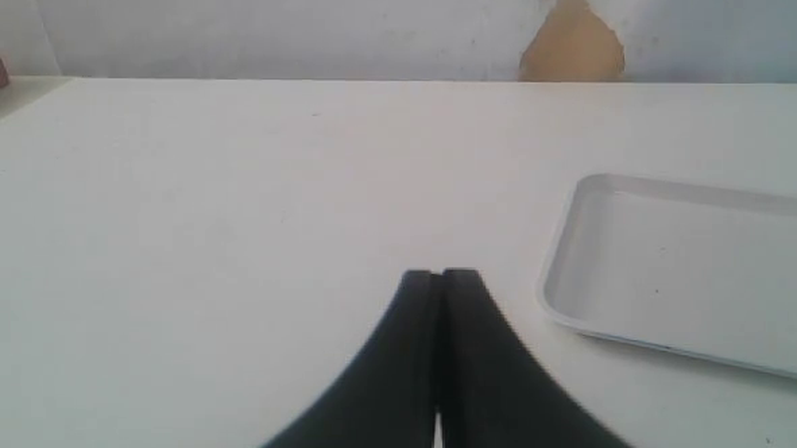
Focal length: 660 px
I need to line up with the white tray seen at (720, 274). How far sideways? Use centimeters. right by 18.2 cm
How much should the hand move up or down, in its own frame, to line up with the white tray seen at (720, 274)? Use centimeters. down by 16.1 cm
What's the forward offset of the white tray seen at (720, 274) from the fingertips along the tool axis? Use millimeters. 261 mm
